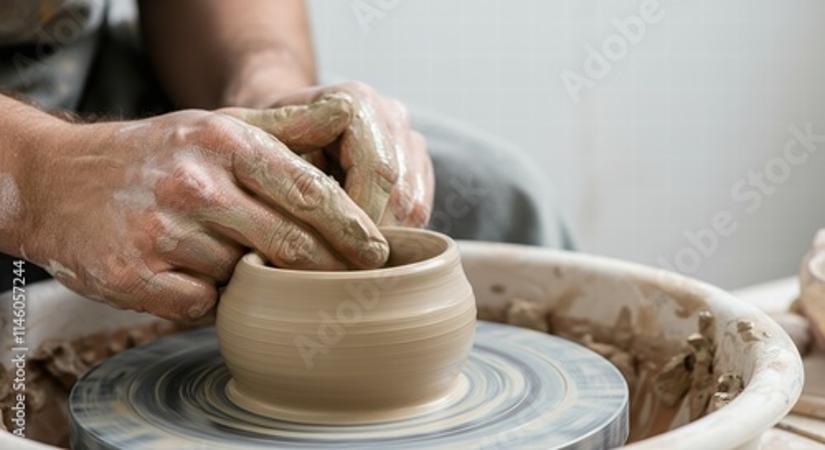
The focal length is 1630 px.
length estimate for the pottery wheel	27.2 cm
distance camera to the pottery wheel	78.2 cm
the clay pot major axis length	11.9 cm
